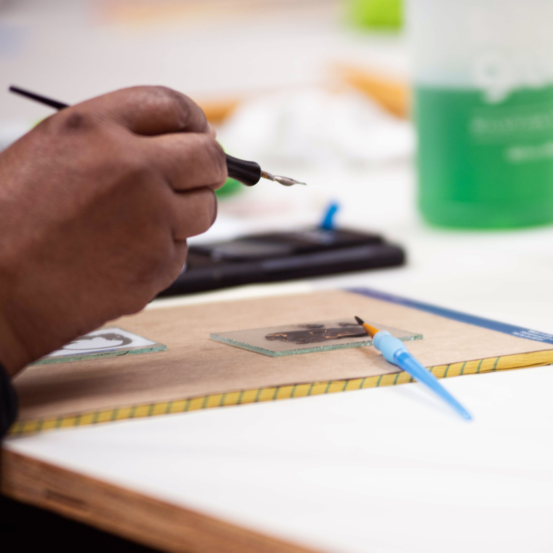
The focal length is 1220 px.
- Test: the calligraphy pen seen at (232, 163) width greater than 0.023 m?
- no
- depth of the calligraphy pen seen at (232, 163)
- Measured from the camera, the calligraphy pen seen at (232, 163) is 61.1 cm away.
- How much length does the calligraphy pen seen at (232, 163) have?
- Judging from the image, the calligraphy pen seen at (232, 163) is about 15.5 cm long.
